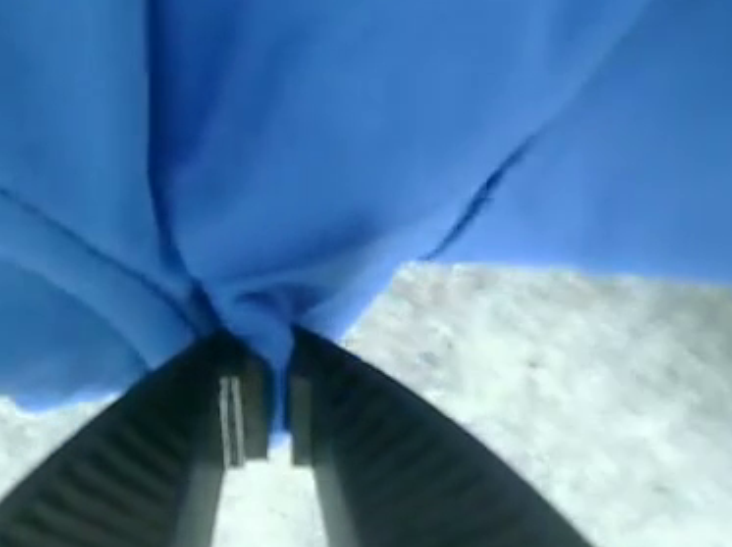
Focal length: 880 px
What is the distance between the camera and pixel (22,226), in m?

0.117

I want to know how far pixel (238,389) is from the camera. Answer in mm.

118

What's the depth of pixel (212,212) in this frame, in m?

0.125

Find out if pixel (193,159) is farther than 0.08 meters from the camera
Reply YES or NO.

YES

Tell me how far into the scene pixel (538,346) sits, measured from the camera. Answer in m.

0.167

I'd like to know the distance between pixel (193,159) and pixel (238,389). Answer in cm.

3.2

